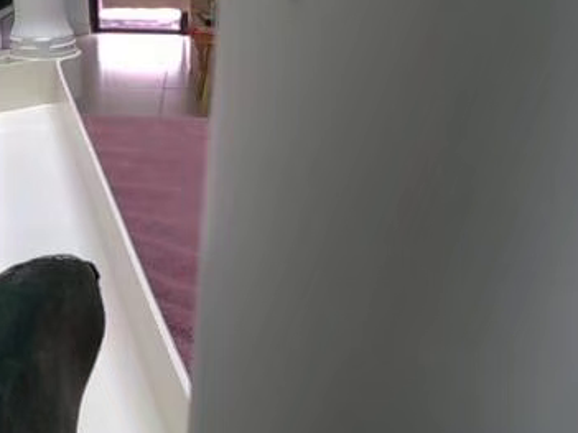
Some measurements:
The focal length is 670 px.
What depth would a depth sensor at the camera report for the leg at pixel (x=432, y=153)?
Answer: 55 mm.
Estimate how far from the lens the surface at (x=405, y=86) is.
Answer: 53 mm.
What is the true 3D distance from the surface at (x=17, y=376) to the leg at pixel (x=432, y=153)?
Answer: 45 mm.
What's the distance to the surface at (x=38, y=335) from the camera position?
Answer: 71 mm.
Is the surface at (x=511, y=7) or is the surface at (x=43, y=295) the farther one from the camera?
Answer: The surface at (x=43, y=295).
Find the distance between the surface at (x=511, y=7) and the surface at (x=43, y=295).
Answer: 59 mm.
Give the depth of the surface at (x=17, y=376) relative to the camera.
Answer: 65 mm.
